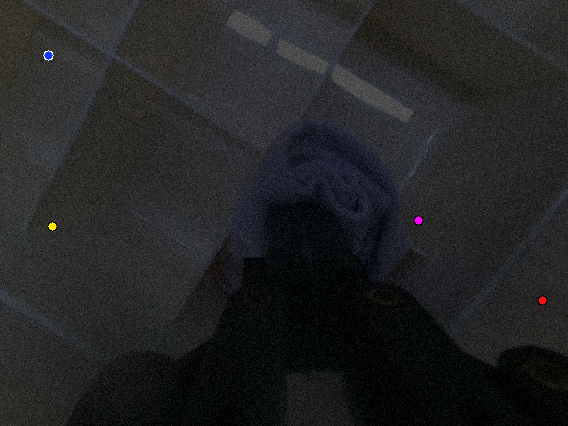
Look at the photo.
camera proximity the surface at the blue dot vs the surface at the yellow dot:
the surface at the yellow dot
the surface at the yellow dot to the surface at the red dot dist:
19.8 cm
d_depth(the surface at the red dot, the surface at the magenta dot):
2.6 cm
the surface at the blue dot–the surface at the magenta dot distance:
16.2 cm
